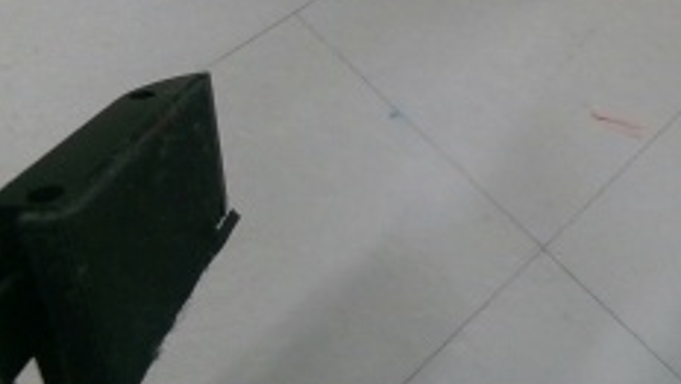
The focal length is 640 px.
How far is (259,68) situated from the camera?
0.561ft

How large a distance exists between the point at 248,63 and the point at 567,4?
9.2 cm

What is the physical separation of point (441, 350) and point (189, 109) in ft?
0.252

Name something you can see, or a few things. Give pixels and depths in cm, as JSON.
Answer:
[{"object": "table", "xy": [430, 7], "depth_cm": 17.8}]

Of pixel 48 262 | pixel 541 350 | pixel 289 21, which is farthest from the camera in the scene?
pixel 289 21

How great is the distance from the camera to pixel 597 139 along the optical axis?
15.7 centimetres

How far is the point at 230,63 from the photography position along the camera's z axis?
6.79 inches

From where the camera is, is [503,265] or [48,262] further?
[503,265]

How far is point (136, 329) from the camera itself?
0.081 metres

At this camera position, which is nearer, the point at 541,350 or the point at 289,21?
the point at 541,350

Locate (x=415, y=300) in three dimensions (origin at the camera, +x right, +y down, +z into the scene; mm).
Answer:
(17, 24, 141)

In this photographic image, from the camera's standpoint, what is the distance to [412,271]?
145 mm

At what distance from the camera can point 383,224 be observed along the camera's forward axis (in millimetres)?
150

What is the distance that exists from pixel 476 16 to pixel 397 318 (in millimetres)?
89

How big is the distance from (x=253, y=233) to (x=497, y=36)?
0.280 ft

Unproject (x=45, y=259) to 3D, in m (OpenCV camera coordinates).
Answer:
(-0.030, 0.007, 0.070)

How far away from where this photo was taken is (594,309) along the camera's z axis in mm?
137

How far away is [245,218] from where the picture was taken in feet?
0.500
